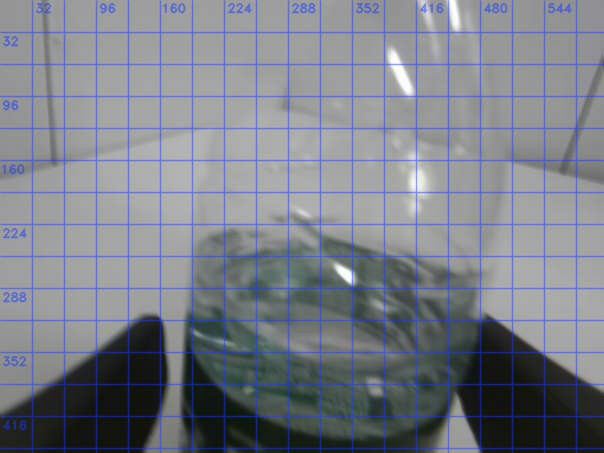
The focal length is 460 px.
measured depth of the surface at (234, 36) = 54.8 centimeters.
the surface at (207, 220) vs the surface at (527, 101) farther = The surface at (527, 101).
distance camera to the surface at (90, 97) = 38.9 centimeters.
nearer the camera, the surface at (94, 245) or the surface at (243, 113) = The surface at (94, 245).
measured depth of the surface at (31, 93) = 34.1 centimeters.
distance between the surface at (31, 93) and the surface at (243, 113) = 30.3 centimeters.
